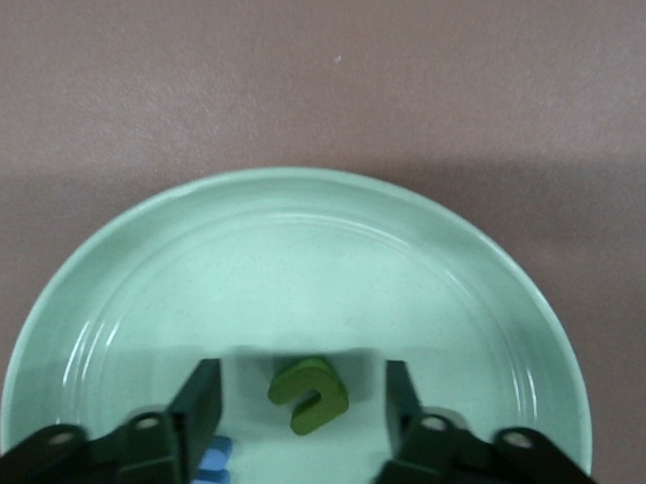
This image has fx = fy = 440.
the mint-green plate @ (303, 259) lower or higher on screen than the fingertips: higher
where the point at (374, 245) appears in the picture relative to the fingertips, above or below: above
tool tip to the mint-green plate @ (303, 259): 52 millimetres
